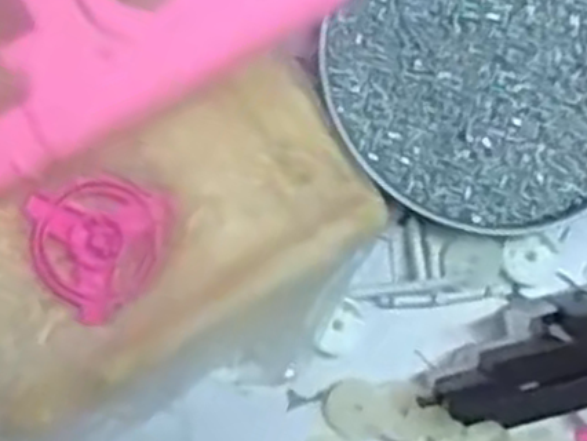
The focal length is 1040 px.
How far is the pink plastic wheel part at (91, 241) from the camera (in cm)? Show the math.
Opposite edges: (23, 214), (176, 216)
Real size ≈ 5.8 cm
Size in pixels = √((176 - 23)² + (216 - 214)²) = 153 px
Distance from the camera = focal length × real size / size in pixels = 1040 × 5.8 / 153 = 39.4 cm
